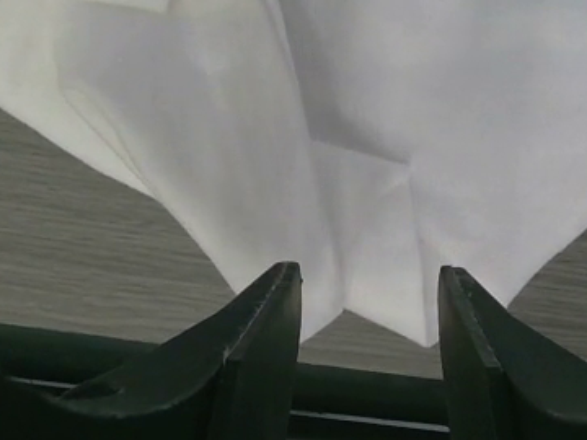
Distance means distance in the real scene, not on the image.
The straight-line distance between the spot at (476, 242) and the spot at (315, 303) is 0.056 m.
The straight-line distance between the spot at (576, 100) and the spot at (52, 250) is 0.171 m.
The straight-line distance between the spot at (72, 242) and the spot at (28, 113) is 0.052 m.
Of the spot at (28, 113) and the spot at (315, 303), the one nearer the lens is the spot at (28, 113).
